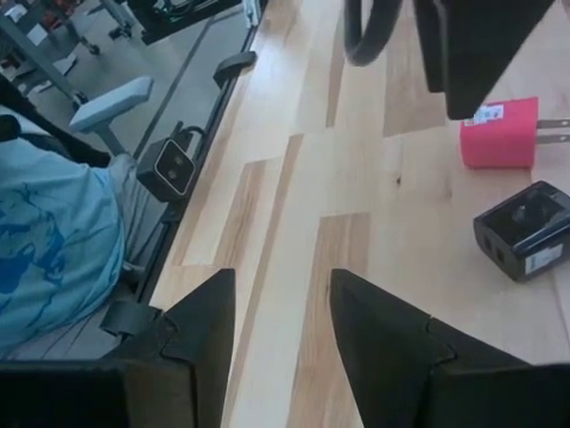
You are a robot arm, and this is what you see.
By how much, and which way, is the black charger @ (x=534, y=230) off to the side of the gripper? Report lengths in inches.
right 5.0 in
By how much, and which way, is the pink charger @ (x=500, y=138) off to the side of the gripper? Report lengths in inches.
right 5.5 in
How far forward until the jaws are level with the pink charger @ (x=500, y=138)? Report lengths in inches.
about 5.2 in
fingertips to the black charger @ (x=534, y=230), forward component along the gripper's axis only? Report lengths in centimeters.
about 7.3 cm
